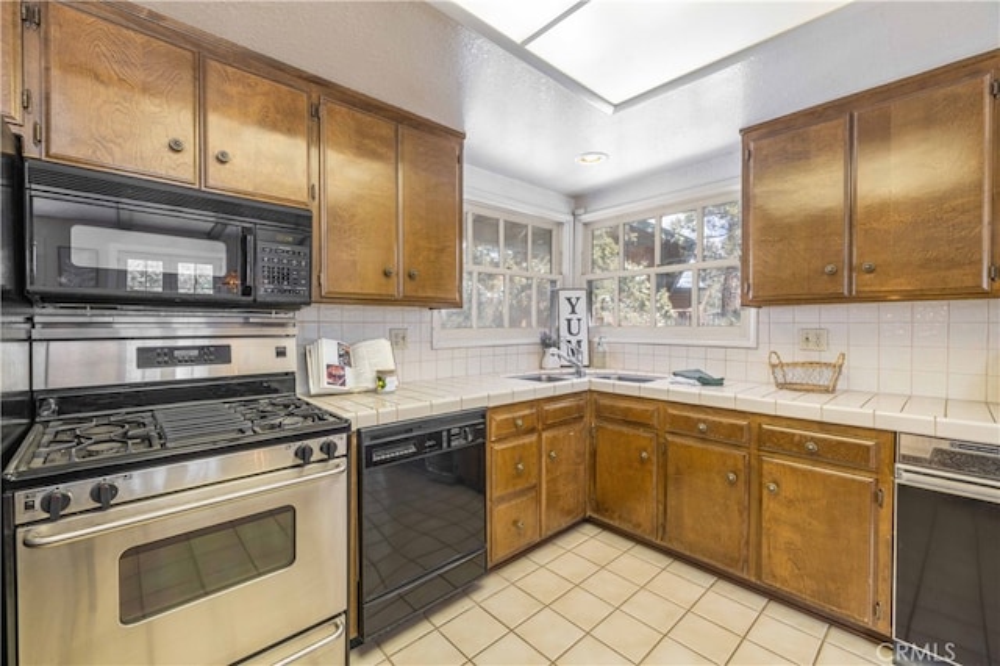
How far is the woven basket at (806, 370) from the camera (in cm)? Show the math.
Edges: (769, 367), (843, 369)
Real span ≈ 38.9 cm
Span in the image = √((843 − 769)² + (369 − 367)²) = 74 px
Focal length ≈ 440 px
Depth = focal length × real span / span in the image = 440 × 38.9 / 74 = 231.3 cm
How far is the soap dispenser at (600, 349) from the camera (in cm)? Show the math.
Edges: (599, 334), (598, 369)
Real span ≈ 26.0 cm
Span in the image = √((599 − 598)² + (369 − 334)²) = 35 px
Depth = focal length × real span / span in the image = 440 × 26.0 / 35 = 326.9 cm
